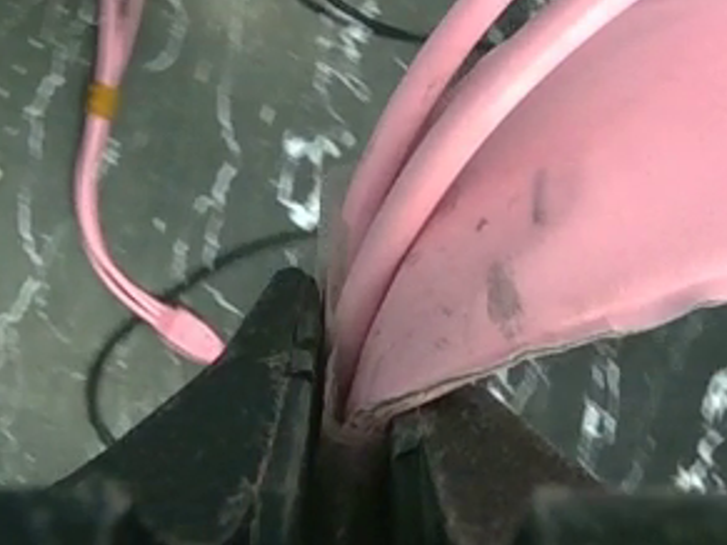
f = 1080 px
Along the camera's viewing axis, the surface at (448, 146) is 10.9 centimeters out.
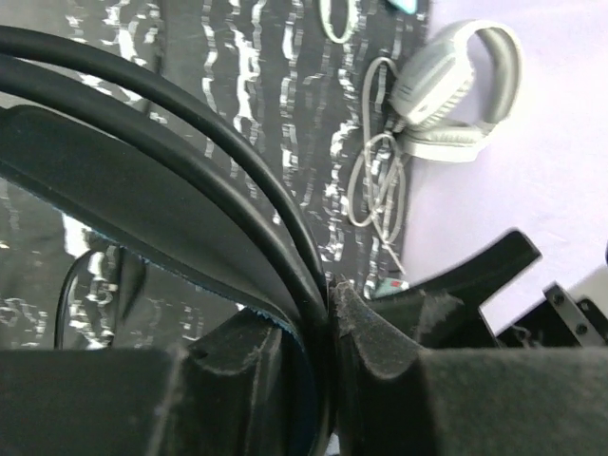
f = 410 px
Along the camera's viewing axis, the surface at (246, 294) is 9.5 centimeters out.
